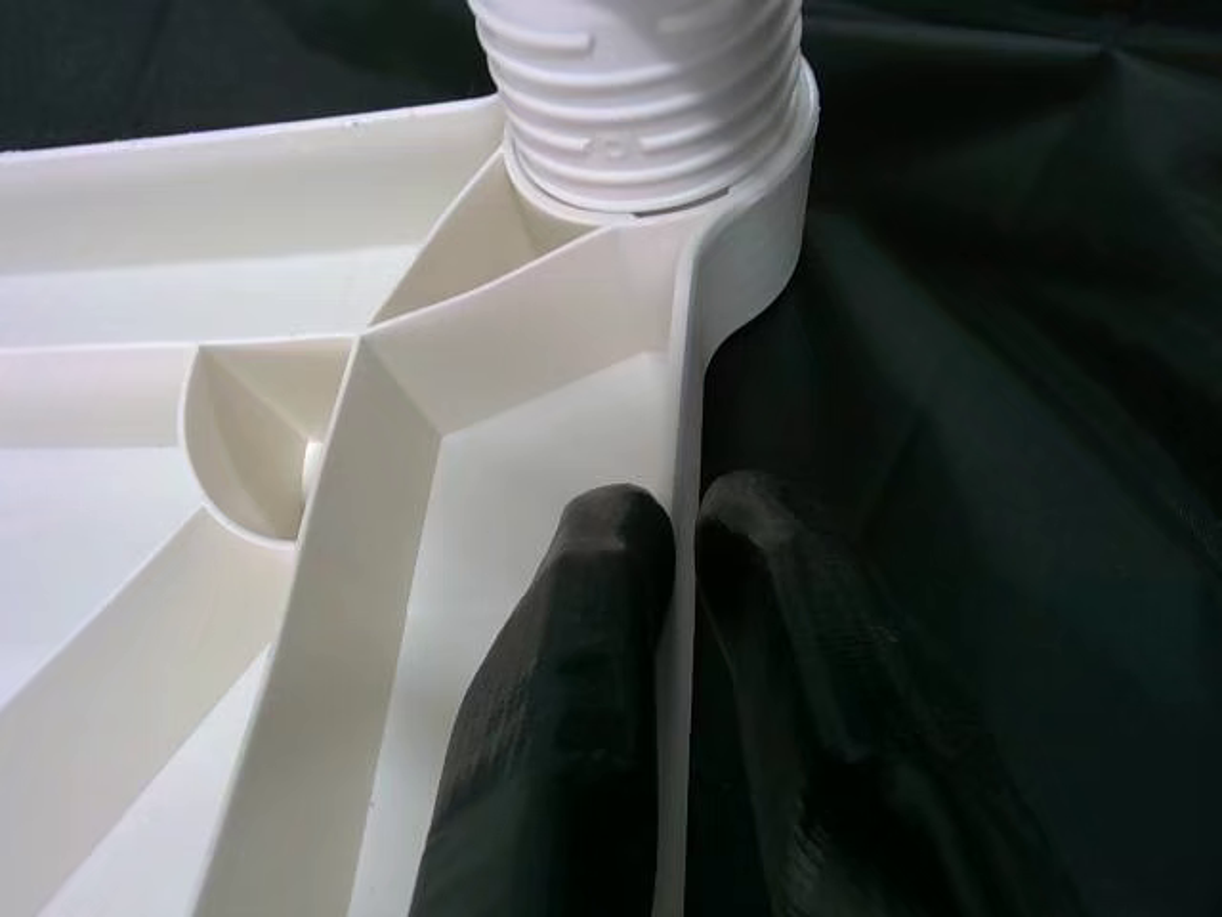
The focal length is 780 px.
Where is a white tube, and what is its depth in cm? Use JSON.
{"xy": [642, 104], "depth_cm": 12.4}
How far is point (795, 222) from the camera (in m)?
0.16
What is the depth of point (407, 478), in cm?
15.8
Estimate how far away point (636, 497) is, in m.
0.09
